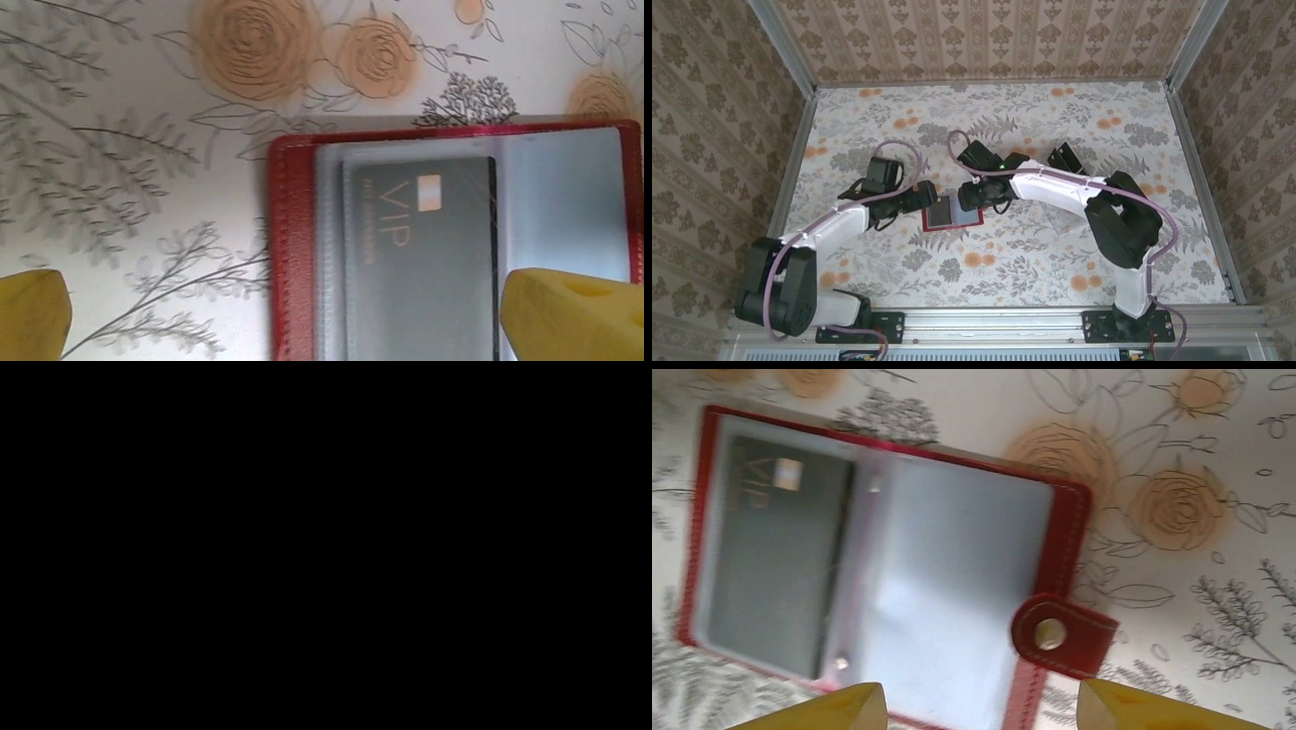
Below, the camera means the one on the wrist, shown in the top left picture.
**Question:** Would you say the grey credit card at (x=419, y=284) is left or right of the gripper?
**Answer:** right

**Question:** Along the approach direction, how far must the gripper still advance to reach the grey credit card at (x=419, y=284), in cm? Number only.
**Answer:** 4.5

